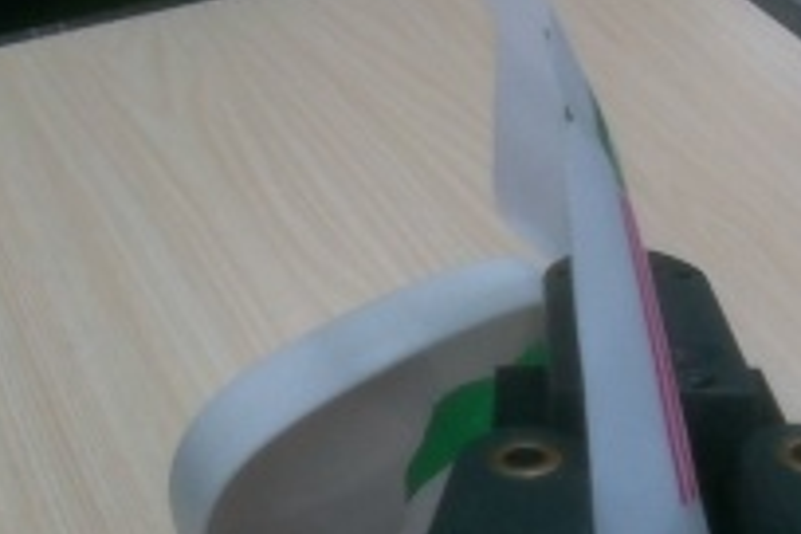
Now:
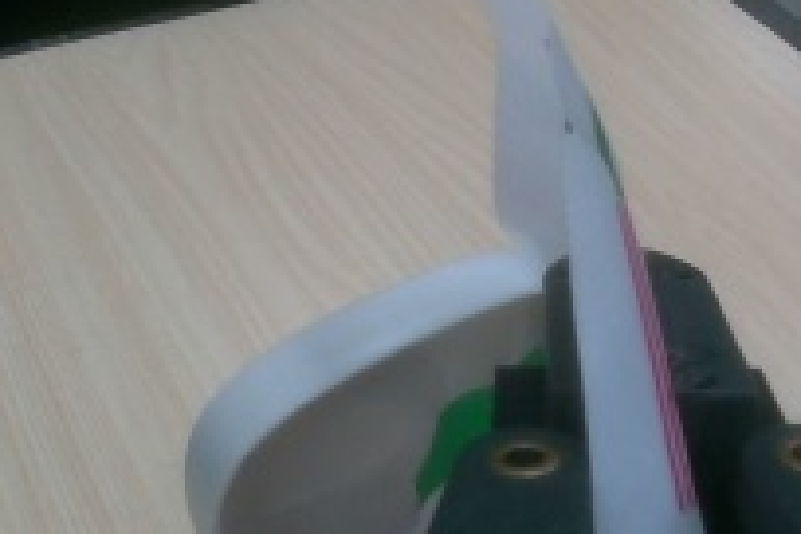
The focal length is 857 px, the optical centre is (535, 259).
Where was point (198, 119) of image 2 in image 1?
[193, 111]
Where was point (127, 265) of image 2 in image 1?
[121, 259]
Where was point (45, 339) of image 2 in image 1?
[37, 336]
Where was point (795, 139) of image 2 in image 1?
[799, 131]
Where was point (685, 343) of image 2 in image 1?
on the gripper
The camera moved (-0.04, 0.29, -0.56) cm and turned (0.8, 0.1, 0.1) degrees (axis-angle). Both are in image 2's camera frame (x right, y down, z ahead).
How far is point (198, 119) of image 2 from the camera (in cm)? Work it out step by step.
Match in image 1: (193, 111)
Lens distortion: small
Without the rotation = (193, 111) rotated by (-0.8, -0.1, -0.1) degrees = (192, 124)
Shift in x = 192 - 198 = -6 px, too small to triangulate
Depth by eye ≈ 41.3 cm
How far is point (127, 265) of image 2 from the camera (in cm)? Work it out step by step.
Match in image 1: (121, 259)
Lens distortion: small
Without the rotation = (121, 259) rotated by (-0.8, -0.1, -0.1) degrees = (119, 272)
Shift in x = 119 - 127 = -8 px, too small to triangulate
Depth by eye ≈ 35.1 cm
